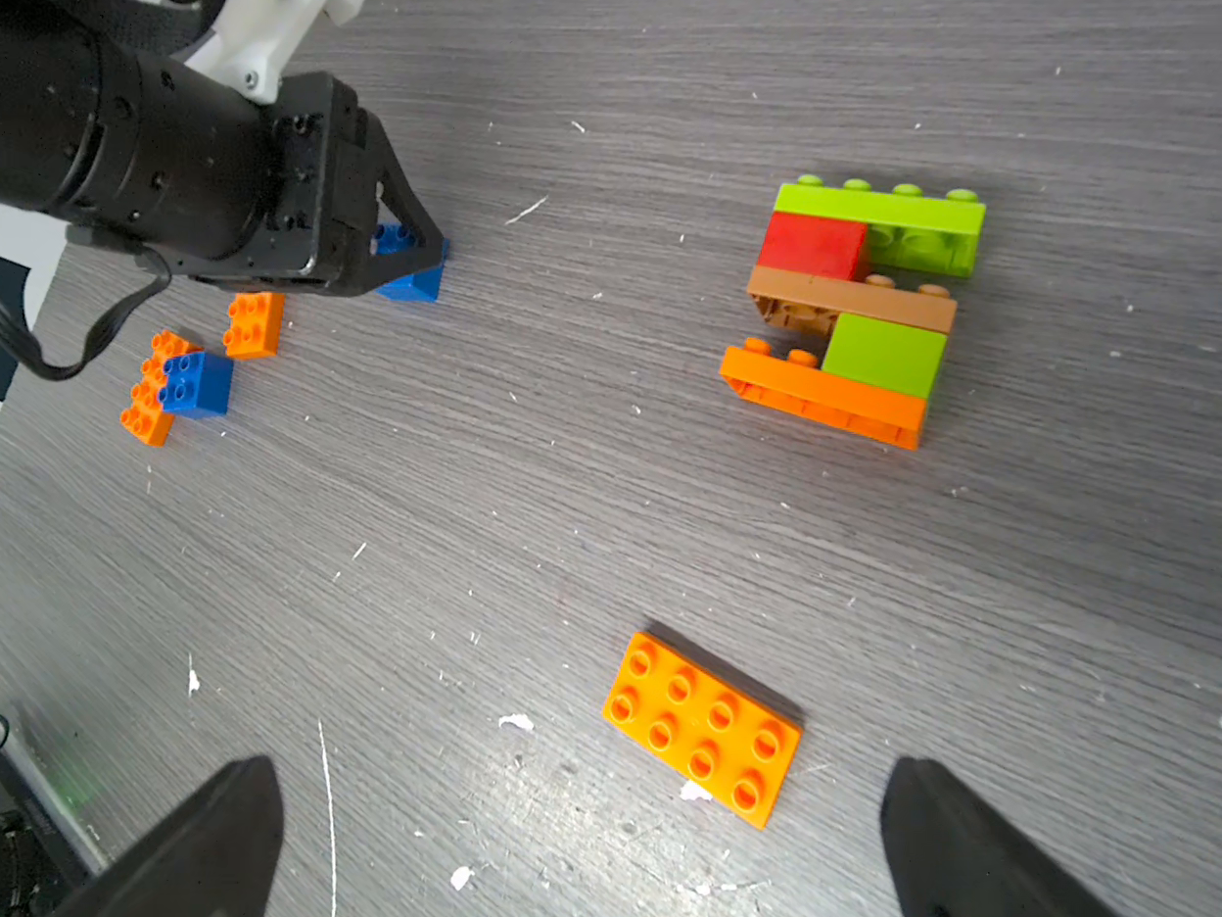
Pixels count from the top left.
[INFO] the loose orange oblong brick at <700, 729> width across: 34 mm.
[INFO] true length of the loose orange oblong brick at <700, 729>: 64 mm.
